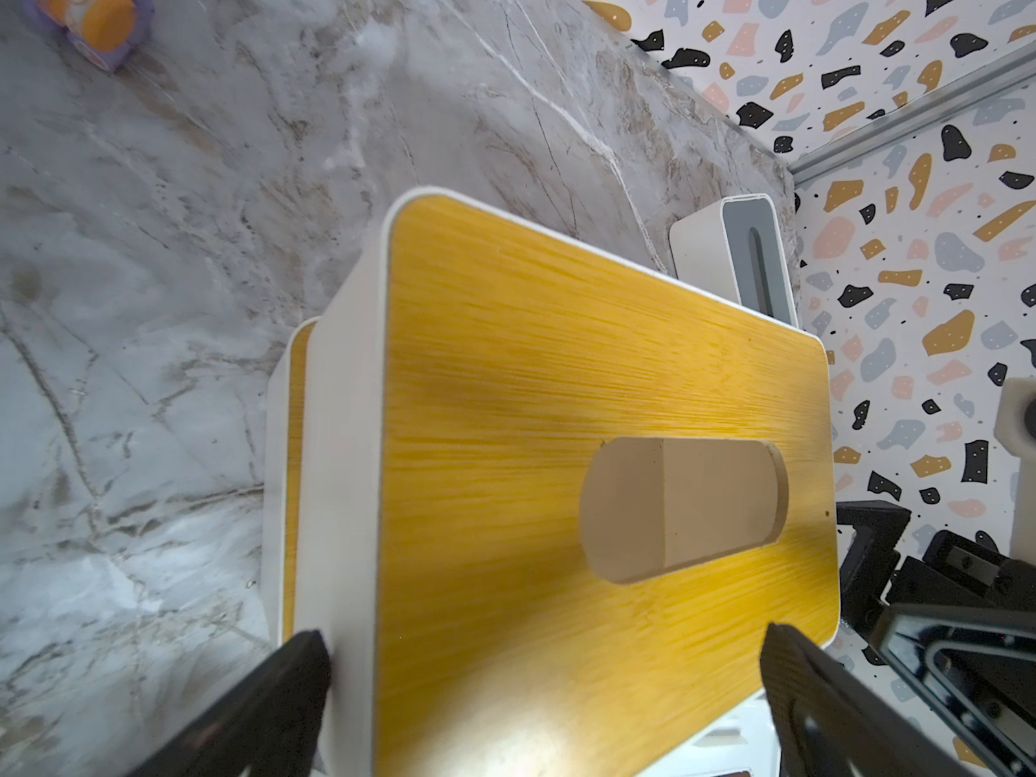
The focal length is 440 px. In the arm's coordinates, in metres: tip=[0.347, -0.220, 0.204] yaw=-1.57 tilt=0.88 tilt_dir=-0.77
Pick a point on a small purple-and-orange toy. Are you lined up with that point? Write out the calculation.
Small purple-and-orange toy: pixel (100, 26)
Spot straight below the gripper: (549, 651)
Error right in the picture ≈ -0.101 m
Error up in the picture ≈ 0.200 m
Picture right, in the arm's axes = (cos(yaw), sin(yaw)) = (cos(-1.57), sin(-1.57)) = (0.001, -1.000)
Picture up, in the arm's axes = (-sin(yaw), cos(yaw)) = (1.000, 0.001)
Move = error right × picture right + error up × picture up = -0.101 × (0.001, -1.000) + 0.200 × (1.000, 0.001) = (0.200, 0.101) m
Target = tip + move = (0.347, -0.220) + (0.200, 0.101) = (0.547, -0.119) m
Distance to move = √(0.200² + 0.101²) = 0.224 m
Lined up (within 0.02 m)? 0.224 ≥ 0.02, so no
